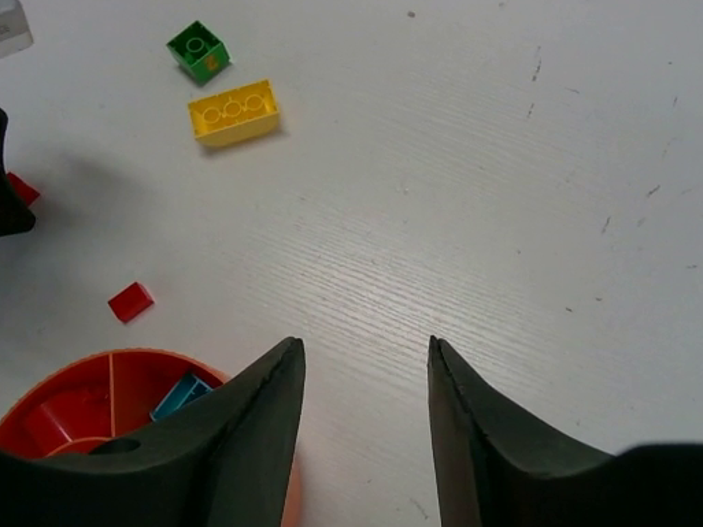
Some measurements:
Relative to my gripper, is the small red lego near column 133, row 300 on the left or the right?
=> Should be left.
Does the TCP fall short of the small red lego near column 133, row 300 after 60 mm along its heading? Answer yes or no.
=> Yes
